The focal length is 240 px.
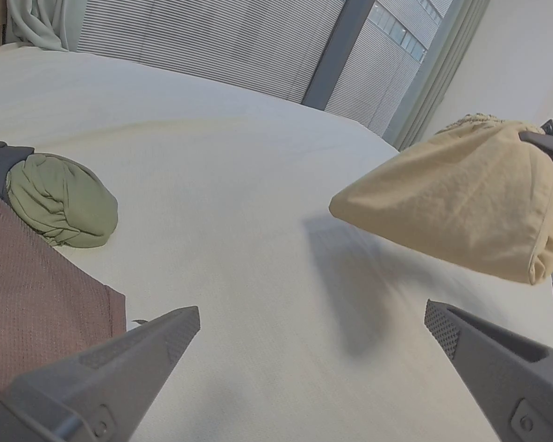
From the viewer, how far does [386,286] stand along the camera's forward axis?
1.024 feet

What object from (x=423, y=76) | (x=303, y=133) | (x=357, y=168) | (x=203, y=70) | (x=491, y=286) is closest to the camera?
(x=491, y=286)

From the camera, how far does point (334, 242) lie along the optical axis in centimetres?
35.0

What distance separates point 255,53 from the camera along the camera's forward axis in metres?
1.108

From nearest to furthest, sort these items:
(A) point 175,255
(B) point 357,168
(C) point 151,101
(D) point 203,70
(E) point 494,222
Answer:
1. (E) point 494,222
2. (A) point 175,255
3. (C) point 151,101
4. (B) point 357,168
5. (D) point 203,70

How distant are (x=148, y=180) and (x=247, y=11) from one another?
1149 mm

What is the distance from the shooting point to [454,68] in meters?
1.415

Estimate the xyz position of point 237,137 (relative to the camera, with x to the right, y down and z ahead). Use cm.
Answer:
(-8.8, -18.2, 51.5)

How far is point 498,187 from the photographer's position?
0.159 m

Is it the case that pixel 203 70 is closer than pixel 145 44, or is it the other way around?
pixel 145 44

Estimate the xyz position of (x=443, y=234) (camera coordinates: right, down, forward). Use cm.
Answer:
(14.1, 1.5, 17.9)

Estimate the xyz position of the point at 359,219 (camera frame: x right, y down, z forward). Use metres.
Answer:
(0.094, 0.000, 0.267)

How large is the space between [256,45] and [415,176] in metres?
1.237

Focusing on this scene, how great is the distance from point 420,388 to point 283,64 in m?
1.476

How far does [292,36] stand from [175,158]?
1.200 metres

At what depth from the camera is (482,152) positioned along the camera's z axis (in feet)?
0.600

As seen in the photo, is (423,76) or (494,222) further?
(423,76)

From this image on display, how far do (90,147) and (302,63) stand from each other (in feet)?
4.371

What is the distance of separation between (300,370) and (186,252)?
15.6 cm

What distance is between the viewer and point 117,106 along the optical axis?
42.3cm

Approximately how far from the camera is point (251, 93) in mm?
991

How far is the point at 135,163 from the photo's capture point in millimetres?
317

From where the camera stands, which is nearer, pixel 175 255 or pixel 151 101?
pixel 175 255
